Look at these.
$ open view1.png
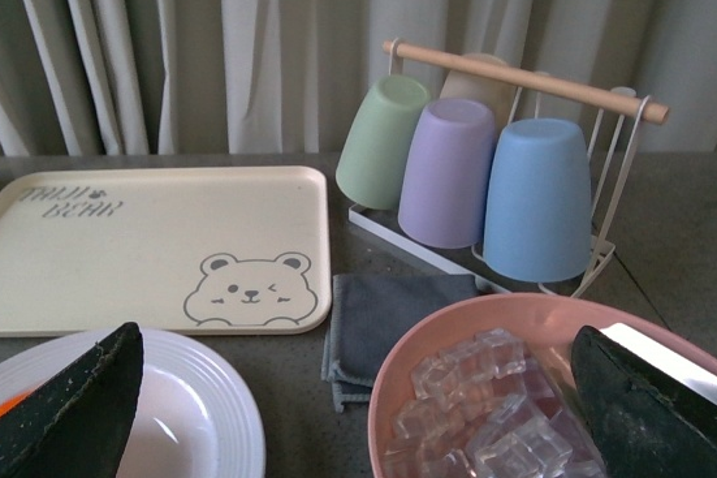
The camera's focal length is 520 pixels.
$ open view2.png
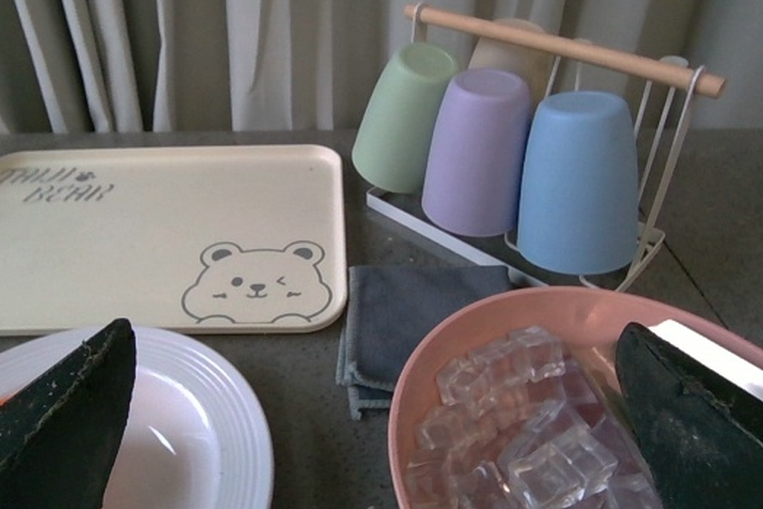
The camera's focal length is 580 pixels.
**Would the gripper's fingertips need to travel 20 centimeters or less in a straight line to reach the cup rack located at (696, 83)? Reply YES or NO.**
NO.

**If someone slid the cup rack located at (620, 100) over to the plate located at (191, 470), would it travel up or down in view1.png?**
Down.

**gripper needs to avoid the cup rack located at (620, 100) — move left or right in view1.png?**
Left.

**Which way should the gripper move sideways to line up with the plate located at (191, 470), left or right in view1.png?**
Left.

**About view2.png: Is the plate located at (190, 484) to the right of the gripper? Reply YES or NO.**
NO.

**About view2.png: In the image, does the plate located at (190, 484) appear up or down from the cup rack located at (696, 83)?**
Down.

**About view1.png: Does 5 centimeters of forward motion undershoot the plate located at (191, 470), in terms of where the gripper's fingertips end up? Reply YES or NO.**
YES.

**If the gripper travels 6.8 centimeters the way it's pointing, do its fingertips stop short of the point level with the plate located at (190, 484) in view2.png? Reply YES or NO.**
YES.

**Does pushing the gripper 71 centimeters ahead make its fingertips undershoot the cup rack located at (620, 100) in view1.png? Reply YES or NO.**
NO.

